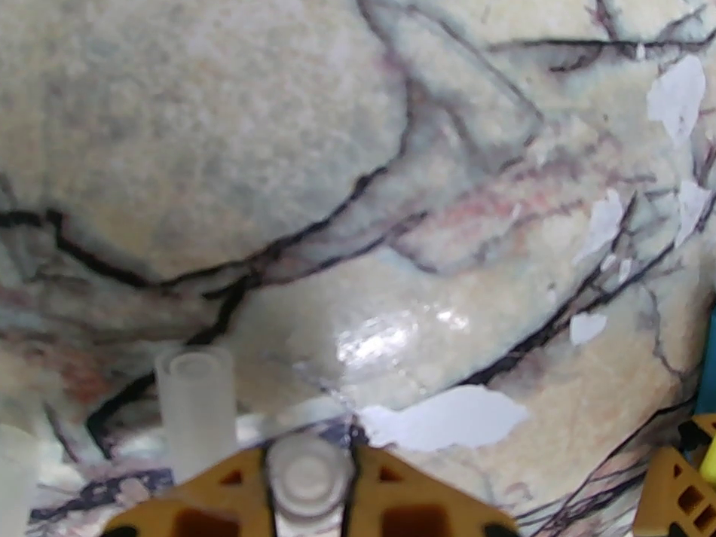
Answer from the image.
From the end effector fingertips to the blue pen at pixel (711, 403) it is 0.187 metres.
From the fingertips, the distance to the cap at pixel (310, 473) comes to 0.017 metres.
